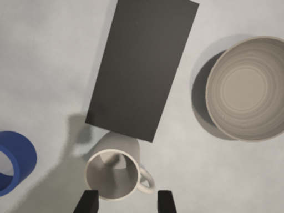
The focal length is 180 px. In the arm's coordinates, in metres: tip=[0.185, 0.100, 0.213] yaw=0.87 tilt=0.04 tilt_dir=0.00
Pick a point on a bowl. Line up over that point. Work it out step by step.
Bowl: at (249, 90)
Where the gripper would land: (134, 129)
Offset right in the image ≈ 0.192 m
Offset up in the image ≈ 0.055 m
Image right, in the arm's axes = (cos(yaw), sin(yaw)) = (cos(0.87), sin(0.87)) = (0.645, 0.764)
Image up, in the arm's axes = (-sin(yaw), cos(yaw)) = (-0.764, 0.645)
Move = offset right × image right + offset up × image up = 0.192 × (0.645, 0.764) + 0.055 × (-0.764, 0.645) = (0.082, 0.182) m
Target = tip + move = (0.185, 0.100) + (0.082, 0.182) = (0.267, 0.282) m
Length of the move = √(0.082² + 0.182²) = 0.200 m
Lined up before the move (within 0.02 m)? 0.200 ≥ 0.02, so no
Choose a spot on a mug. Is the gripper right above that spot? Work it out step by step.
Mug: at (116, 168)
Where the gripper would land: (134, 129)
Offset right in the image ≈ -0.033 m
Offset up in the image ≈ -0.084 m
Image right, in the arm's axes = (cos(yaw), sin(yaw)) = (cos(0.87), sin(0.87)) = (0.645, 0.764)
Image up, in the arm's axes = (-sin(yaw), cos(yaw)) = (-0.764, 0.645)
Move = offset right × image right + offset up × image up = -0.033 × (0.645, 0.764) + (-0.084) × (-0.764, 0.645) = (0.043, -0.079) m
Target = tip + move = (0.185, 0.100) + (0.043, -0.079) = (0.228, 0.021) m
Length of the move = √(0.043² + (-0.079)²) = 0.090 m
Lined up (within 0.02 m)? 0.090 ≥ 0.02, so no
